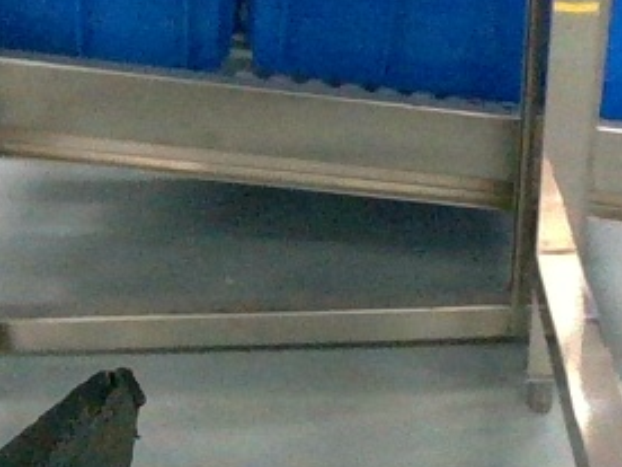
Q1. For this image, determine the depth of the spot at pixel (x=560, y=37).
A1. It's 67.9 cm away.

Q2. what is distance between the spot at pixel (x=514, y=344) and the spot at pixel (x=402, y=150)
A2. I get 26.1 cm.

Q3. Checking: how far is the spot at pixel (x=514, y=344) from my camera right now?
A3. 97.2 cm.

Q4. Quick one: depth of the spot at pixel (x=84, y=341)?
A4. It's 95.9 cm away.

Q5. At what distance from the camera does the spot at pixel (x=402, y=150) appear?
A5. Roughly 87.3 cm from the viewpoint.

Q6. Depth of the spot at pixel (x=535, y=276) from the viewer?
A6. Depth: 77.3 cm.

Q7. Please tell me the depth of the spot at pixel (x=235, y=122) as seen from the camera.
A7. That's 86.6 cm.

